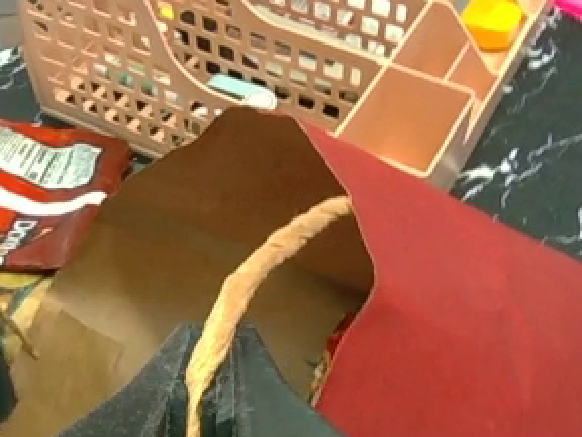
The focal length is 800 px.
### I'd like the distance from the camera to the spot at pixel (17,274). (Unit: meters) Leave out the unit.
0.459

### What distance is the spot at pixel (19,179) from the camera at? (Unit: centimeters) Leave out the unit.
53.1

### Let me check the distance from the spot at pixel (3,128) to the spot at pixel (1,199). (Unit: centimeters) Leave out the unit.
8.3

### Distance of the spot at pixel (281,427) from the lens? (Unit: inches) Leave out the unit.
3.7

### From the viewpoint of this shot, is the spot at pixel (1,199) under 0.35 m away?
No

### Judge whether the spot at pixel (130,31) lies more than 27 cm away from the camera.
Yes

